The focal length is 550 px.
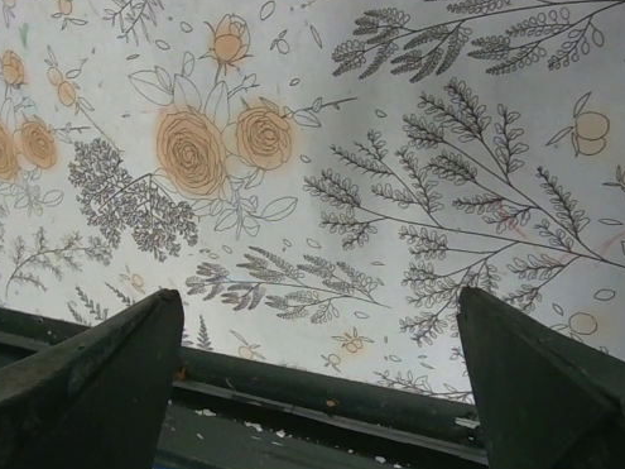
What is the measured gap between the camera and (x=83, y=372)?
0.091 metres

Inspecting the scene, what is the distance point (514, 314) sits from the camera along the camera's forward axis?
11.7cm

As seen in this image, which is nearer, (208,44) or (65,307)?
(208,44)

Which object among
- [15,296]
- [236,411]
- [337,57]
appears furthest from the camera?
[15,296]

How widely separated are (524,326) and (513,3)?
104 millimetres

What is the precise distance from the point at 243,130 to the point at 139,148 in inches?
2.45

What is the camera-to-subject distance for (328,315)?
24.3 cm

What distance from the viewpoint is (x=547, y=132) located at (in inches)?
6.68

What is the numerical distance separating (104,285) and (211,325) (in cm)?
7.7

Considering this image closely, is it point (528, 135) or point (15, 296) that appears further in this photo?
point (15, 296)

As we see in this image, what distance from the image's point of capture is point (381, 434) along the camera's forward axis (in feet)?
0.876

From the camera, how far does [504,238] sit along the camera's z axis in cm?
19.0

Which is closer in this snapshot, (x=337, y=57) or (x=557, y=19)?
(x=557, y=19)

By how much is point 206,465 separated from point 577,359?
0.974 feet

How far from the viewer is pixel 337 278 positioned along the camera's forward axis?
23.3 centimetres

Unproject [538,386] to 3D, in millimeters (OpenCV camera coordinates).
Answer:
(39, 26, 94)

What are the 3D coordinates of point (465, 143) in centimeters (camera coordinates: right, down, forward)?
(5.2, -3.1, 18.4)

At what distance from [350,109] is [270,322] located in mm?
113

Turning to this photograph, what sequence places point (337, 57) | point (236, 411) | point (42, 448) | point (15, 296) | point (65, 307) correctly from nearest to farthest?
point (42, 448), point (337, 57), point (236, 411), point (65, 307), point (15, 296)

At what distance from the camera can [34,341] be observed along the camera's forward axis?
0.391 meters

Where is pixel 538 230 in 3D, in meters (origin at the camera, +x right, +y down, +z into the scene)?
(0.077, -0.001, 0.183)

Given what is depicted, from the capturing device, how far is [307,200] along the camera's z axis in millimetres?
224

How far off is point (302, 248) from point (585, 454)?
166 millimetres
